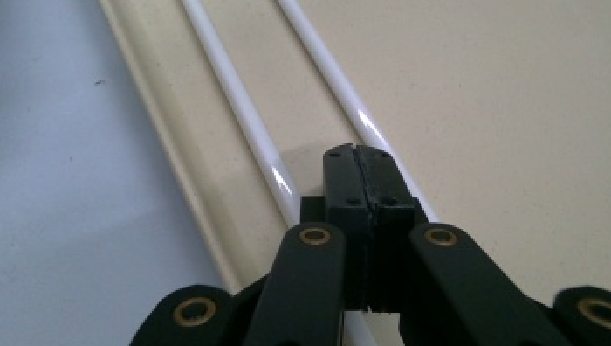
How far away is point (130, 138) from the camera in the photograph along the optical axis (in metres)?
0.110

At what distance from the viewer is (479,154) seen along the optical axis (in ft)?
0.430

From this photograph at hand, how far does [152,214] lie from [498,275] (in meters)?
0.085

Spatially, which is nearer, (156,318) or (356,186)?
(156,318)

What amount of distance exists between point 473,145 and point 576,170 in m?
0.044

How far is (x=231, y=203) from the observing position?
0.107 m

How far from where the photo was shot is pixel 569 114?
14.7 cm

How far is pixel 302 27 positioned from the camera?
13.2 cm

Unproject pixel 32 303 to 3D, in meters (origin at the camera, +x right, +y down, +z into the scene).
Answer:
(-0.065, 0.031, 0.092)

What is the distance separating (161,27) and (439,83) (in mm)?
97

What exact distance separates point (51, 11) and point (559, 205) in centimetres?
18.1

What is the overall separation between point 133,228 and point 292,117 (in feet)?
0.183

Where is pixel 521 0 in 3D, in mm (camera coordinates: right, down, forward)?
(96, -76, 164)

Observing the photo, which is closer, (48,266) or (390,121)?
(48,266)

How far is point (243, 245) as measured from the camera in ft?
0.339

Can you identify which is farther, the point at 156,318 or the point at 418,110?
the point at 418,110

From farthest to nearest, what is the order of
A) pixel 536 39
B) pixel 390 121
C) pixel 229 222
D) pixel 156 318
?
1. pixel 536 39
2. pixel 390 121
3. pixel 229 222
4. pixel 156 318

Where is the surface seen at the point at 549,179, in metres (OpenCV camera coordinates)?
(0.088, 0.002, 0.134)

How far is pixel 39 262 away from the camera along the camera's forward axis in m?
0.095

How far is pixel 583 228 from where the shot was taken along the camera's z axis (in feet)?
0.428

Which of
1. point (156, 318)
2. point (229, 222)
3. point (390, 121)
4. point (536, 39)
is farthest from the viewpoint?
point (536, 39)

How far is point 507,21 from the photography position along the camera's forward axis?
157 mm
